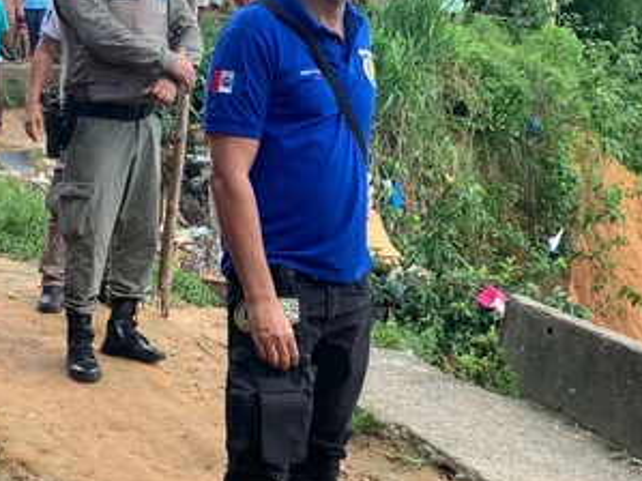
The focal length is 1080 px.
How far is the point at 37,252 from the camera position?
6.69 metres

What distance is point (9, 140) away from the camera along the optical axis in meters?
10.7

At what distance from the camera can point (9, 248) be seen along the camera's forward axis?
262 inches

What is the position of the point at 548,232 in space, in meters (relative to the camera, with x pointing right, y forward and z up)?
(2.02, 9.87, 0.06)

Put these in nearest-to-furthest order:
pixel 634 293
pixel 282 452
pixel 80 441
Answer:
pixel 282 452
pixel 80 441
pixel 634 293

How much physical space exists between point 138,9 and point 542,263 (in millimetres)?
4907

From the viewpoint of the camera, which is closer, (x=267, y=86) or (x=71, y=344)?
(x=267, y=86)

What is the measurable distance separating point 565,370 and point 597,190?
15.3 feet

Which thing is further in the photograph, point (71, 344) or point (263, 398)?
point (71, 344)

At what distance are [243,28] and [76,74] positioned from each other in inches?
81.9

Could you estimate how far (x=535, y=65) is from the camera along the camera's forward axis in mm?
10878

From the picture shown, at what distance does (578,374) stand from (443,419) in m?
0.87

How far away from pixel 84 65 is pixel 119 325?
1.14 m

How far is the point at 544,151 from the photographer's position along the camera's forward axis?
1033 centimetres

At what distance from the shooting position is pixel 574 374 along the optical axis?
221 inches

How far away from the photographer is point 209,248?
7.42 meters

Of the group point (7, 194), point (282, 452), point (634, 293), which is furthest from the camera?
point (634, 293)

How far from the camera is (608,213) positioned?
9.75 m

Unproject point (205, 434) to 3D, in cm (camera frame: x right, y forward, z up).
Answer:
(-46, 419, -76)

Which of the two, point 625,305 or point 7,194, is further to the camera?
point 625,305

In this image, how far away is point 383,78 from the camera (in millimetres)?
9337

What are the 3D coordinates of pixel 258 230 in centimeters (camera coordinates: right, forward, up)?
(-14, 249, 2)

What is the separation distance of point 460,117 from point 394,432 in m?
5.77
